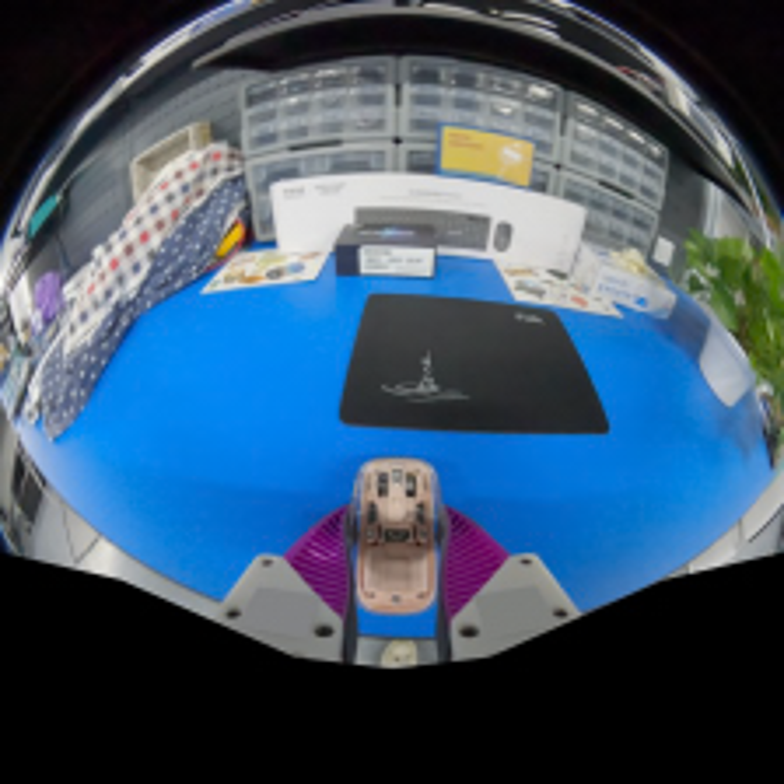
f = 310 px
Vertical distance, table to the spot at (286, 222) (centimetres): 6.9
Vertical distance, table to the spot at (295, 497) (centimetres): 0.0
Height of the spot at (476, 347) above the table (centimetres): 0.0
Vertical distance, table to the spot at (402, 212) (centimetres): 7.7
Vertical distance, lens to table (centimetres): 20.7
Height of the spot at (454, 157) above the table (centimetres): 18.0
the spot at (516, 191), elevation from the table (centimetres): 13.8
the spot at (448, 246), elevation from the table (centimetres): 2.1
